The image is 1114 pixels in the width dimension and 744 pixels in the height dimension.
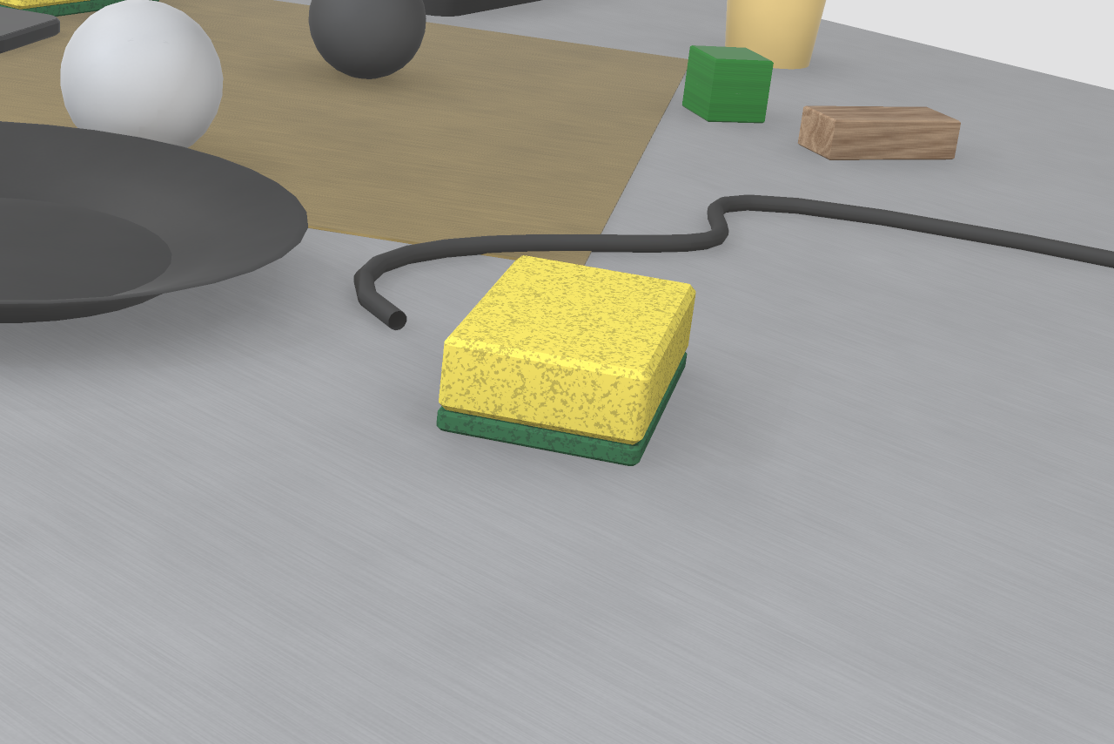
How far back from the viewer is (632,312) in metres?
0.569

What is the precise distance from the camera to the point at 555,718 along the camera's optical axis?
40.1 cm

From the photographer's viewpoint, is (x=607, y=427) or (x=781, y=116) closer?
(x=607, y=427)

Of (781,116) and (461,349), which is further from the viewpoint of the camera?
(781,116)

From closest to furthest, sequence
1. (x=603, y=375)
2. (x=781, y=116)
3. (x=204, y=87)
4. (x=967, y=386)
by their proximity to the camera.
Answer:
(x=603, y=375)
(x=967, y=386)
(x=204, y=87)
(x=781, y=116)

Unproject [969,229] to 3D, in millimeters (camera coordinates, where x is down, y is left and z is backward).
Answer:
(-58, -168, -791)

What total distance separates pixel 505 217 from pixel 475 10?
44.1 centimetres

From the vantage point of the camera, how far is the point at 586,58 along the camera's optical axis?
3.472 feet

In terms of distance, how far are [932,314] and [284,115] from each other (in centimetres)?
31.8

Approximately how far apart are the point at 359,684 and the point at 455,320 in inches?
9.41

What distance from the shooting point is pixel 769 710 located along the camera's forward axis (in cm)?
41.4

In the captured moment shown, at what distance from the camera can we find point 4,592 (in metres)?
0.425

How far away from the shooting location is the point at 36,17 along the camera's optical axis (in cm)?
95.6

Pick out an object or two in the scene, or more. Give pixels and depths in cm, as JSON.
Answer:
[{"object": "sponge", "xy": [567, 360], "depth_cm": 52.6}, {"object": "block", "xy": [878, 132], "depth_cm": 90.6}]

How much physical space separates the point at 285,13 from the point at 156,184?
1.347 ft

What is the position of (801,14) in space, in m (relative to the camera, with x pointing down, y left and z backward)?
(-0.201, -0.138, -1.089)

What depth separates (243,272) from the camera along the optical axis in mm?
586

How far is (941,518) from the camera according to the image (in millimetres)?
522
